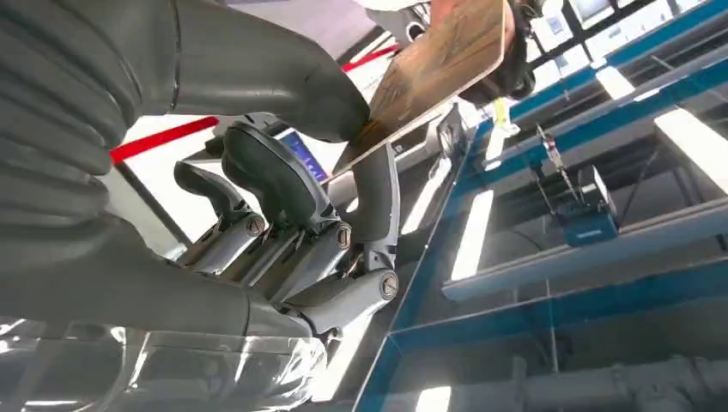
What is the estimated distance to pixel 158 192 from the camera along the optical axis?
11.361ft

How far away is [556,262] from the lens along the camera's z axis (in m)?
2.283

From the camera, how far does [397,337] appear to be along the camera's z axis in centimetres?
267.5

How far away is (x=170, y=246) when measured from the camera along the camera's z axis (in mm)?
3670

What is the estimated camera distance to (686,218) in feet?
6.352

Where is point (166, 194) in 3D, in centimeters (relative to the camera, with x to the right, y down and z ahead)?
(-185.7, -13.9, 345.0)

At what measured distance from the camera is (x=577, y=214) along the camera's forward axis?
2.043m

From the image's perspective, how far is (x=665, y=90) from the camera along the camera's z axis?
349.6cm

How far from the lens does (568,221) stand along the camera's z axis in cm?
206.7

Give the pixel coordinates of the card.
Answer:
(439, 68)

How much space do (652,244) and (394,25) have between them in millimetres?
2484

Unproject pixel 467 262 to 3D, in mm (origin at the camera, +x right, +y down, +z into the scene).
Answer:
(841, 435, 3047)
